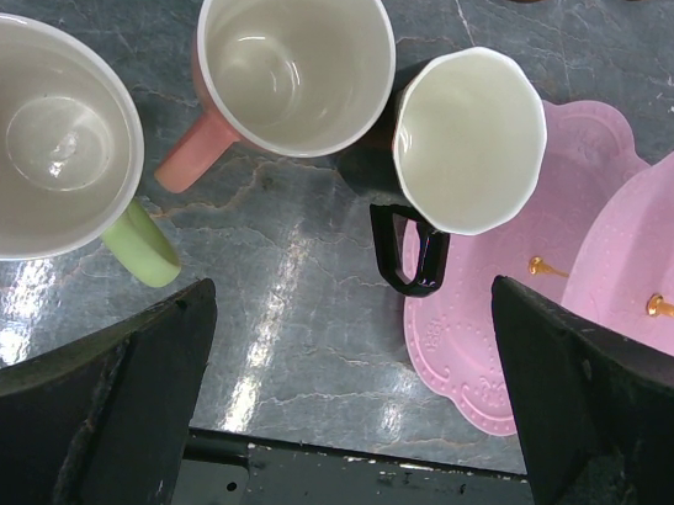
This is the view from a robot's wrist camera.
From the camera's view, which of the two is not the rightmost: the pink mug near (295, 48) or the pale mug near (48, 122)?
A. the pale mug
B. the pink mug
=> A
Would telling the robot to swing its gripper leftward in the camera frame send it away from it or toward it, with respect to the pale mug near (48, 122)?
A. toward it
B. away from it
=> A
